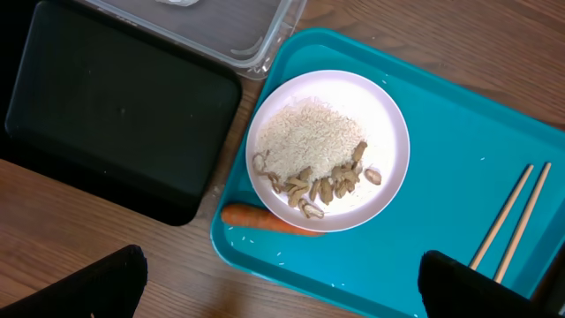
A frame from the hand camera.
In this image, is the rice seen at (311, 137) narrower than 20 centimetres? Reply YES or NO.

YES.

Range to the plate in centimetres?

32.8 centimetres.

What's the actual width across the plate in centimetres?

18.8 centimetres.

